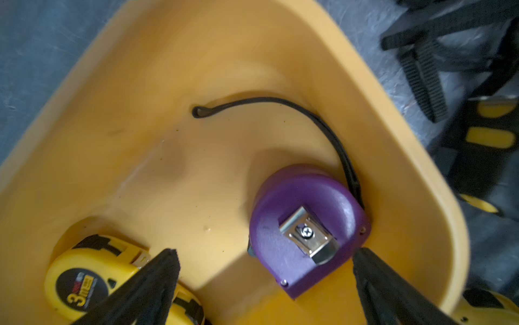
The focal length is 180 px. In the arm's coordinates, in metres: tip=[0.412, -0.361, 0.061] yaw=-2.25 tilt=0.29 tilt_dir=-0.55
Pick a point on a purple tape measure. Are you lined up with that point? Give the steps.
Purple tape measure: pixel (303, 225)
Where the gripper would land: (261, 243)
Error right in the image ≈ 0.024 m
Error up in the image ≈ 0.014 m
Image right, in the arm's axes = (cos(yaw), sin(yaw)) = (cos(-2.25), sin(-2.25)) = (-0.628, -0.778)
Image up, in the arm's axes = (-sin(yaw), cos(yaw)) = (0.778, -0.628)
Move = error right × image right + error up × image up = 0.024 × (-0.628, -0.778) + 0.014 × (0.778, -0.628) = (-0.004, -0.027) m
New position = tip + move = (0.412, -0.361) + (-0.004, -0.027) = (0.408, -0.388) m
Length of the move = √((-0.004)² + (-0.027)²) = 0.027 m
Lined up (within 0.02 m)? 0.027 ≥ 0.02, so no
